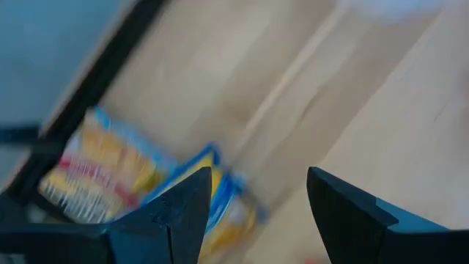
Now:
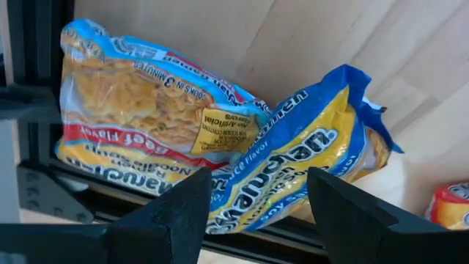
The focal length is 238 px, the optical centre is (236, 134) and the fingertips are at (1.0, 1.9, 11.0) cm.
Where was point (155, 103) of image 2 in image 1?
[119, 156]
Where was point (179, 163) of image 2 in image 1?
[120, 198]
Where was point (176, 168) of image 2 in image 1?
[117, 202]
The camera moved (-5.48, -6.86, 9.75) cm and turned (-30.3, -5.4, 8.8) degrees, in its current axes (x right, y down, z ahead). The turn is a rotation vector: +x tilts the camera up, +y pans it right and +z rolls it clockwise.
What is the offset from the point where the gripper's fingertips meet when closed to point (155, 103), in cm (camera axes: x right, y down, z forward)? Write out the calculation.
Same point in image 1: (119, 156)
Lens distortion: small
Without the rotation = (119, 156) rotated by (30.3, 5.4, -8.8) degrees = (133, 43)
Disparity in y = 43 - 103 = -60 px
Pixels from centre = 43 - 134 = -91 px
Depth = (focal length * move down - pixels from centre * move ahead) / disparity = (238 * (-6.86) - (-91) * 9.75) / (-60) = (-1632.68 - (-887.25)) / (-60) = -745.43 / (-60) = 12.4 cm
Right of the camera = (x - centre x) * depth / focal length = (155 - 236) * 12.4 / 238 = -4.2 cm
Down from the camera = (y - centre y) * depth / focal length = (103 - 134) * 12.4 / 238 = -1.6 cm
From the fingertips = (right, down, depth) - fingertips = (-4.2, -1.6, 12.4) - (1.0, 1.9, 11.0) = (-5.2, -3.5, 1.4) cm
Would closing now pinch that exact spot? no
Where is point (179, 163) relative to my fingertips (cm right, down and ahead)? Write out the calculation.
Same point in image 1: (120, 198)
Lens distortion: small
Without the rotation = (120, 198) rotated by (30.3, 5.4, -8.8) degrees = (149, 84)
Disparity in y = 84 - 163 = -79 px
Pixels from centre = 84 - 134 = -50 px
Depth = (focal length * move down - pixels from centre * move ahead) / disparity = (238 * (-6.86) - (-50) * 9.75) / (-79) = (-1632.68 - (-487.5)) / (-79) = -1145.18 / (-79) = 14.5 cm
Right of the camera = (x - centre x) * depth / focal length = (179 - 236) * 14.5 / 238 = -3.5 cm
Down from the camera = (y - centre y) * depth / focal length = (163 - 134) * 14.5 / 238 = 1.8 cm
From the fingertips = (right, down, depth) - fingertips = (-3.5, 1.8, 14.5) - (1.0, 1.9, 11.0) = (-4.5, -0.1, 3.5) cm
Would closing now pinch that exact spot? no
